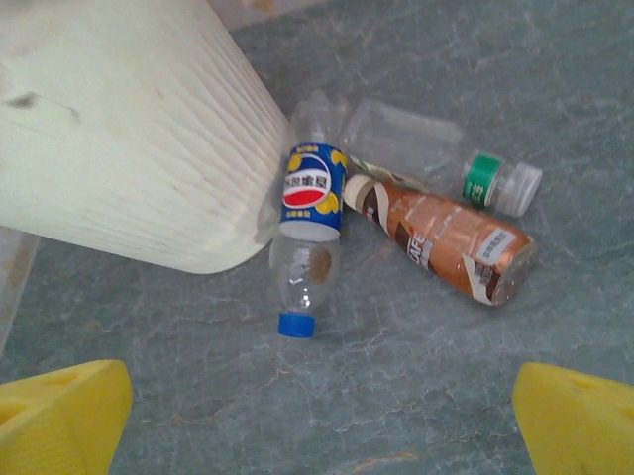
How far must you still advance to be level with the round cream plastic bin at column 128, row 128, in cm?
16.8 cm

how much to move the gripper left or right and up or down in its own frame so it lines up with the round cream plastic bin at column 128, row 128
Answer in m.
0.117 m left and 0.029 m up

